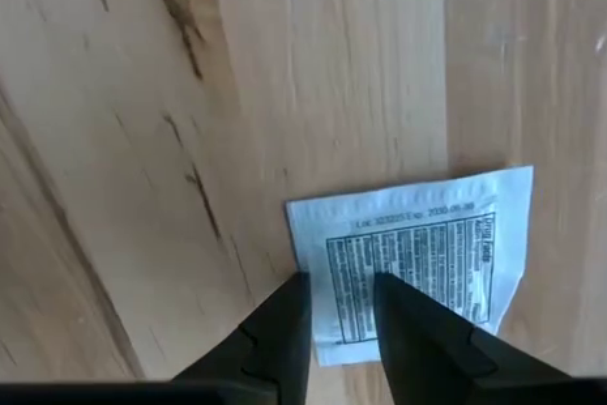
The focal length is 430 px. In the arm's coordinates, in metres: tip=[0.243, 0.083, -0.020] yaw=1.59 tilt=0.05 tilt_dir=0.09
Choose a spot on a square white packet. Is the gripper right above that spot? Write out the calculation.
Square white packet: pixel (424, 263)
Where the gripper would land: (348, 281)
Gap right in the picture ≈ 0.019 m
Gap up in the picture ≈ 0.006 m
Picture right, in the arm's axes = (cos(yaw), sin(yaw)) = (cos(1.59), sin(1.59)) = (-0.019, 1.000)
Picture up, in the arm's axes = (-sin(yaw), cos(yaw)) = (-1.000, -0.019)
Move = gap right × picture right + gap up × picture up = 0.019 × (-0.019, 1.000) + 0.006 × (-1.000, -0.019) = (-0.006, 0.019) m
Goal = tip + move = (0.243, 0.083) + (-0.006, 0.019) = (0.237, 0.102) m
Distance to move = √((-0.006)² + 0.019²) = 0.01992 m
Lined up (within 0.02 m)? 0.01992 < 0.02, so yes
